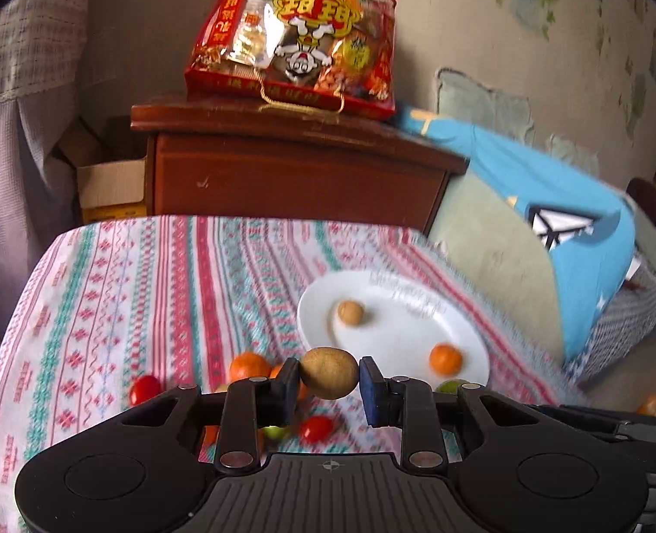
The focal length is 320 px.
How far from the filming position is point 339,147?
41.2 cm

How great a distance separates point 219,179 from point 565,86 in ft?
4.39

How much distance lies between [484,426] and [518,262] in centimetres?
41.0

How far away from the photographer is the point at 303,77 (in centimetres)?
52.0

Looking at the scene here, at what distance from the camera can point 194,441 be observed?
7.3 centimetres

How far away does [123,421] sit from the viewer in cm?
6.7

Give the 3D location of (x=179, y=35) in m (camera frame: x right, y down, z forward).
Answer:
(-0.338, -0.532, 0.541)

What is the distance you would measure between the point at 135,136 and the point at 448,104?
74.3 centimetres

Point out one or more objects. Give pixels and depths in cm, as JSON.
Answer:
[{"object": "tan round fruit", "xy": [328, 373], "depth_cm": 13.9}]

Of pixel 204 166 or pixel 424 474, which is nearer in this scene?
pixel 424 474

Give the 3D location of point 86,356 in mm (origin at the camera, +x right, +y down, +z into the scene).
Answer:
(-200, 70, 204)

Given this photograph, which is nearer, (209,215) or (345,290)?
(345,290)

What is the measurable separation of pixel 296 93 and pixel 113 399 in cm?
55.8

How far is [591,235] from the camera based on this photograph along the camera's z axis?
0.30 metres

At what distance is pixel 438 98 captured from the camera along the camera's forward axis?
2.163ft

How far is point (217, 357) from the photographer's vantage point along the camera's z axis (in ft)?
0.81

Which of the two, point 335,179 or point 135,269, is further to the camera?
point 335,179

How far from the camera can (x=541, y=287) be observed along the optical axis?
36.6 centimetres
